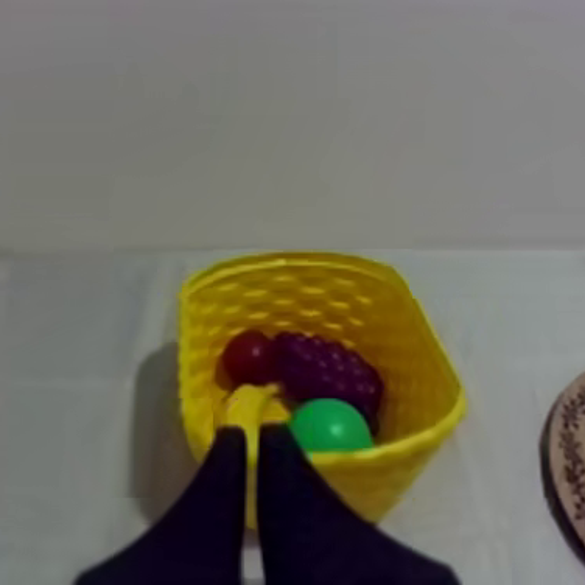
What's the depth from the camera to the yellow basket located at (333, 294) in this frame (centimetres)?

53.3 centimetres.

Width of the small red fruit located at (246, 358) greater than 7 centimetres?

No.

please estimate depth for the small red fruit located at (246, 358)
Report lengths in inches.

20.4 inches.

